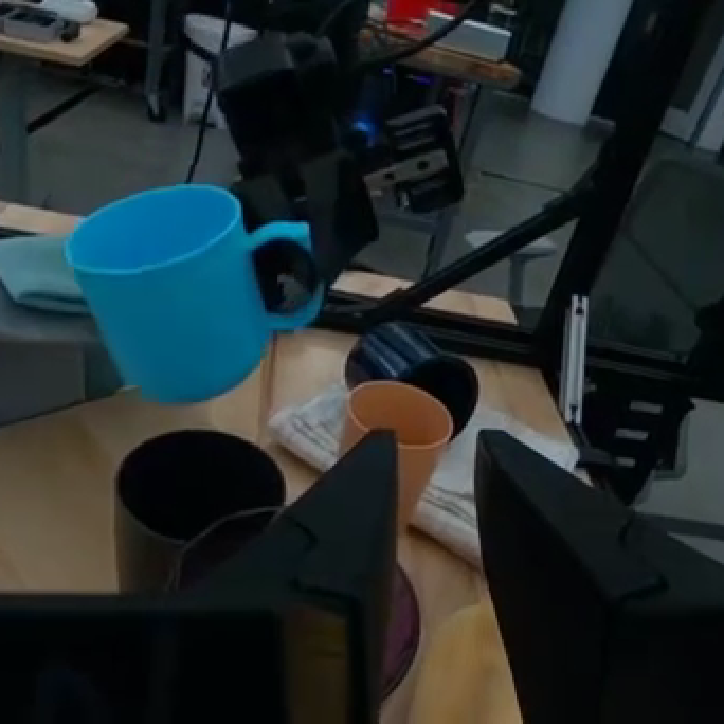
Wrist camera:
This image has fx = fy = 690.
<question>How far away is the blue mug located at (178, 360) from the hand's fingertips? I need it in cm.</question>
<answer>~25.7 cm</answer>
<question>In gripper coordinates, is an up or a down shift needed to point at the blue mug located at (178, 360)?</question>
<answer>down</answer>
